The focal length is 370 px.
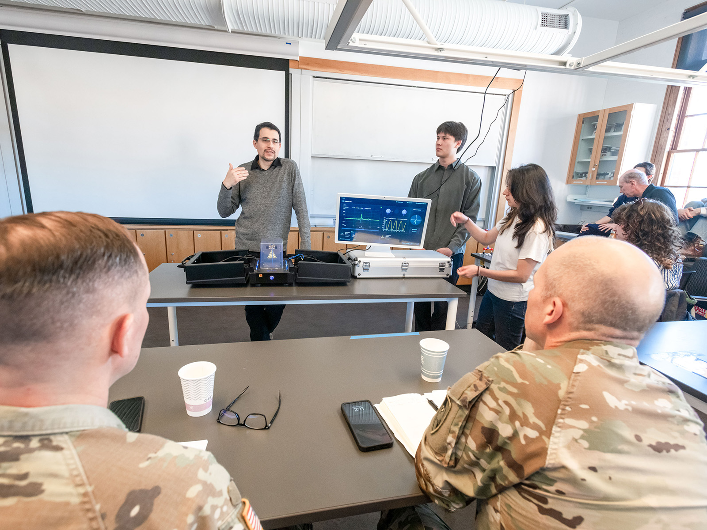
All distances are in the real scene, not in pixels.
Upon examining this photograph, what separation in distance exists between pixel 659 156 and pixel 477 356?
4604 millimetres

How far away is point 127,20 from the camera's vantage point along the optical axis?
3.43 meters

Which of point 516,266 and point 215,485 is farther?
point 516,266

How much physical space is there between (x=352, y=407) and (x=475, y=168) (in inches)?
175

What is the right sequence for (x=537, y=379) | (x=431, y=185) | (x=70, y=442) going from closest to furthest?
1. (x=70, y=442)
2. (x=537, y=379)
3. (x=431, y=185)

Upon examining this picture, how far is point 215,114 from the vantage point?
154 inches

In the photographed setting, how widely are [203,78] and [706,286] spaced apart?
185 inches

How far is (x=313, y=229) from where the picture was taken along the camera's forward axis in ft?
13.7

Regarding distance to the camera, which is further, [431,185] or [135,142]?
[135,142]

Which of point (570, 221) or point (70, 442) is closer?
point (70, 442)

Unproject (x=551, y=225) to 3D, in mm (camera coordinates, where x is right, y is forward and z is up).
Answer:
(1002, 1909, 201)

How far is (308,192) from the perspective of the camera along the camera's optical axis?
4.35 m

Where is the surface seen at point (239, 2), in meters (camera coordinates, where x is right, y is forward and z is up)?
(-0.90, 2.86, 2.05)

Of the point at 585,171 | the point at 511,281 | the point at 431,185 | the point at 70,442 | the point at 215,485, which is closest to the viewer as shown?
the point at 70,442

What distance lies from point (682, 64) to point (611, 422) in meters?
5.24

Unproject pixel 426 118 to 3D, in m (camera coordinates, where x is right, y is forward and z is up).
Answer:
(0.86, 4.44, 1.75)

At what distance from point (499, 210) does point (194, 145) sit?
383 centimetres

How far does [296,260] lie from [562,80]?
15.5 ft

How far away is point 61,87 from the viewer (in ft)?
11.5

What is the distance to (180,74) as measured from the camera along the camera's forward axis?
3.73 metres

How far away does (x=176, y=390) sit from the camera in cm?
108

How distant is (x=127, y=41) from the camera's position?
3.53m

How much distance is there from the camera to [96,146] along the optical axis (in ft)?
12.2
